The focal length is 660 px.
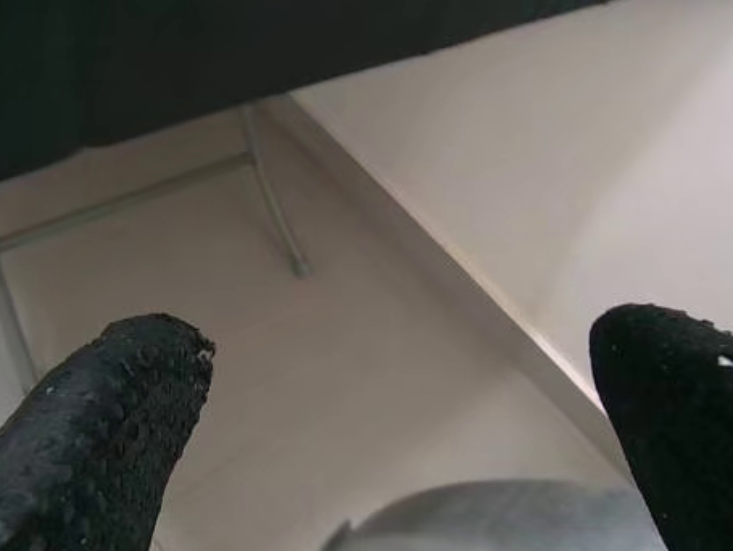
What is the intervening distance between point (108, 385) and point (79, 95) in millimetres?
221

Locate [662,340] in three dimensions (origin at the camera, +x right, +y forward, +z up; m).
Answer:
(0.038, 0.085, -0.008)

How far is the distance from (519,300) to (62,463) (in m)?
1.132

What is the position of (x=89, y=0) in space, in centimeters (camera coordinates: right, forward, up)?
(-10.1, 23.5, 10.0)

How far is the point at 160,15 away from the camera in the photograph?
25.5cm

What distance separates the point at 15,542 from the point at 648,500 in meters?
0.077

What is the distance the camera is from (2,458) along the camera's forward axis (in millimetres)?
60

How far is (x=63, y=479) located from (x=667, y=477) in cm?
6.9

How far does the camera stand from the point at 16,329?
0.782m

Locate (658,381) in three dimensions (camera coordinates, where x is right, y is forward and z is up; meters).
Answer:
(0.037, 0.083, -0.013)

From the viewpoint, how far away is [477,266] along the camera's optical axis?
119.3 centimetres

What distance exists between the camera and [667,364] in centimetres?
8.1

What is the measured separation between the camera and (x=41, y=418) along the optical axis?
2.56 inches

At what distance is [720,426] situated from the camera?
0.239ft

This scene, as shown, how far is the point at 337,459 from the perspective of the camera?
3.086 feet

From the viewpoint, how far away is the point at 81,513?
2.44 inches
